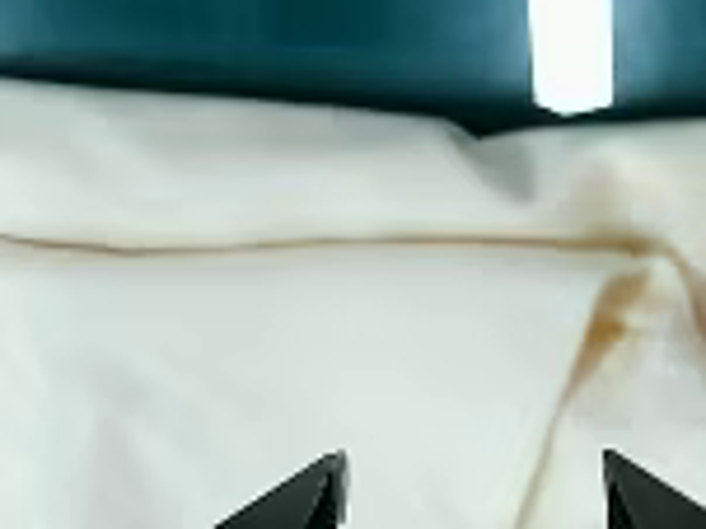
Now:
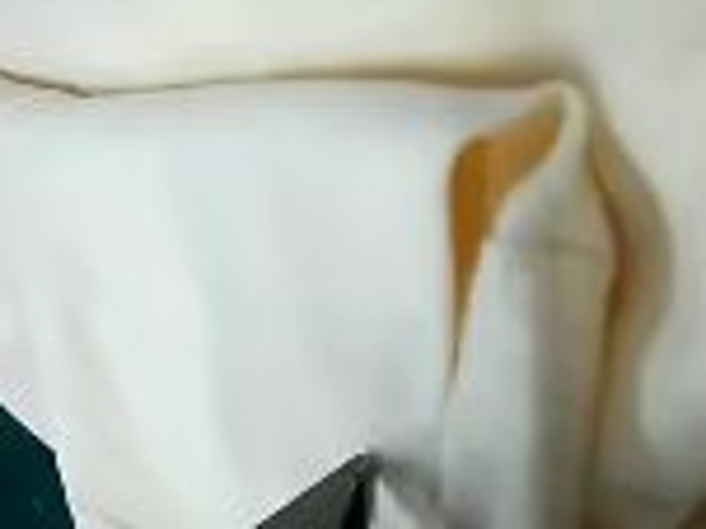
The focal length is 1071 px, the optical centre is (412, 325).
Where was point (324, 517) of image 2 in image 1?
on the gripper
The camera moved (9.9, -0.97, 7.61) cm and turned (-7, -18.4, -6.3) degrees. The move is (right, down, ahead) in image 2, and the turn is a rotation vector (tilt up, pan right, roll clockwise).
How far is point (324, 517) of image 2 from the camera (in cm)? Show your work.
In image 1: it moves with the camera, so can't triangulate
Estimated depth ≈ 14.0 cm
